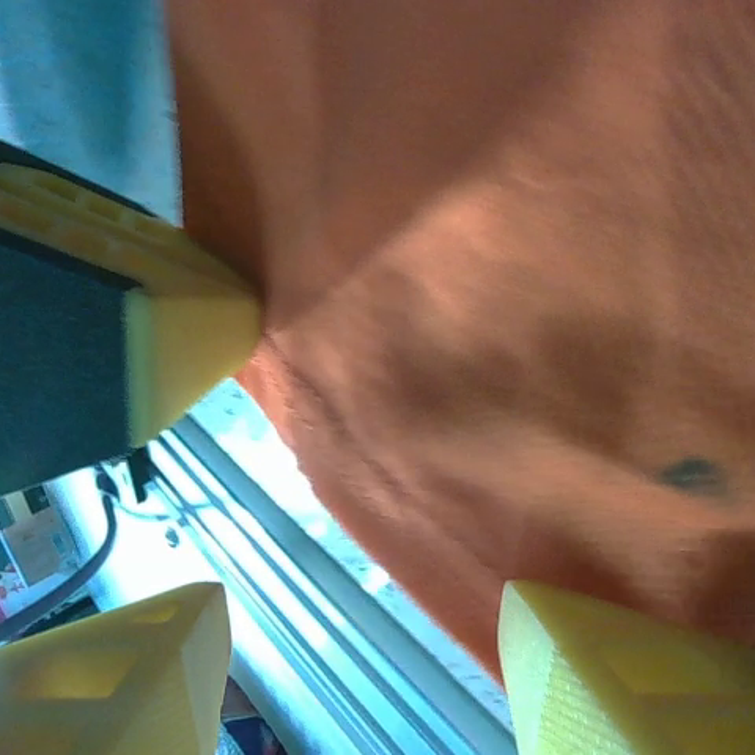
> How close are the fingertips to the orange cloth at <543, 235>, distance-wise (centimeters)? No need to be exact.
6 centimeters
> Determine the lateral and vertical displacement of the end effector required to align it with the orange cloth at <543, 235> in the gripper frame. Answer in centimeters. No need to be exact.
2 centimeters right, 5 centimeters up
